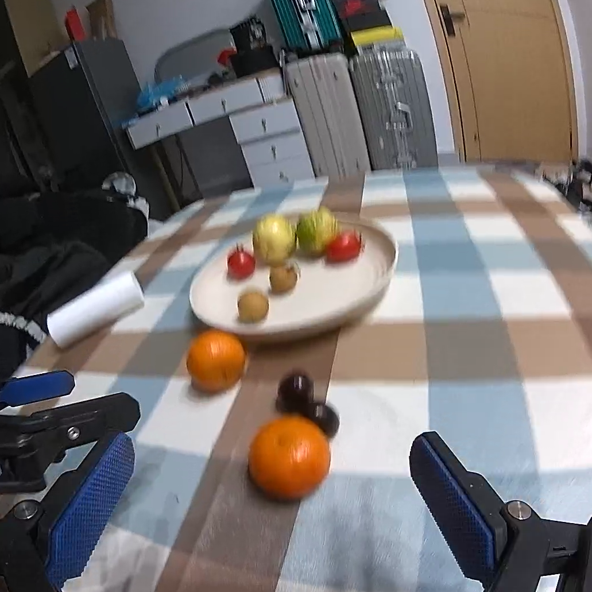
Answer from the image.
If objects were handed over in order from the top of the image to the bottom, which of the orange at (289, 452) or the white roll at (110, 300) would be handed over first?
The white roll.
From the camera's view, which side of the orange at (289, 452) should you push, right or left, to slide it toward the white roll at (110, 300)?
Right.
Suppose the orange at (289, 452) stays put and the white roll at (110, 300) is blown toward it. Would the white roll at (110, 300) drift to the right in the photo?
Yes.
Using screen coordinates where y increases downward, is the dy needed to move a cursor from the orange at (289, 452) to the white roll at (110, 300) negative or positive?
Negative.
